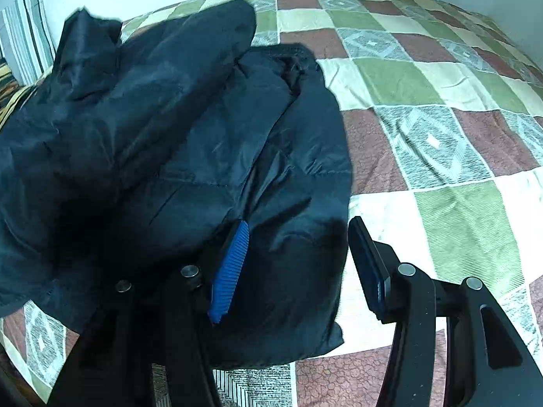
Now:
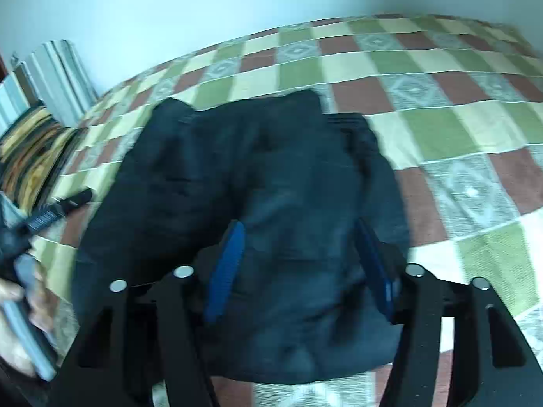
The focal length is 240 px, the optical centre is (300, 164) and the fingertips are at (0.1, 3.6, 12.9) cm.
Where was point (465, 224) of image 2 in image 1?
[427, 175]
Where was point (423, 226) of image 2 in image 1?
[374, 171]
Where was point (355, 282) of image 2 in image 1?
[264, 223]
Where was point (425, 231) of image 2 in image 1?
[377, 177]
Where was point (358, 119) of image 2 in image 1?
[300, 50]
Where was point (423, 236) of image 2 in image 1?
[374, 183]
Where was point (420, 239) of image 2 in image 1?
[370, 186]
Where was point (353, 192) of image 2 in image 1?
[276, 111]
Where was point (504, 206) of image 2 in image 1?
[474, 162]
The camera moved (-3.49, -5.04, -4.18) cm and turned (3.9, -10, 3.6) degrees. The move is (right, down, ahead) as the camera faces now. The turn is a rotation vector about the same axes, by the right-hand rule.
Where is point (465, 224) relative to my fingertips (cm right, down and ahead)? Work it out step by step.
Match in image 1: (427, 175)
Lens distortion: too large to triangulate
Estimated depth ≈ 20.5 cm
Right of the camera ≈ 17.6 cm
Down from the camera ≈ 6.3 cm
Offset = (right, down, depth) - fingertips = (17.6, 6.3, 20.5) - (0.1, 3.6, 12.9) = (17.5, 2.7, 7.6) cm
Between the fingers? no
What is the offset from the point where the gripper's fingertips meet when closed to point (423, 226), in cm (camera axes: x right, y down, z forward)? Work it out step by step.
Match in image 1: (374, 171)
Lens distortion: too large to triangulate
Estimated depth ≈ 21.8 cm
Right of the camera ≈ 12.7 cm
Down from the camera ≈ 6.3 cm
Offset = (right, down, depth) - fingertips = (12.7, 6.3, 21.8) - (0.1, 3.6, 12.9) = (12.6, 2.7, 8.9) cm
Between the fingers? no
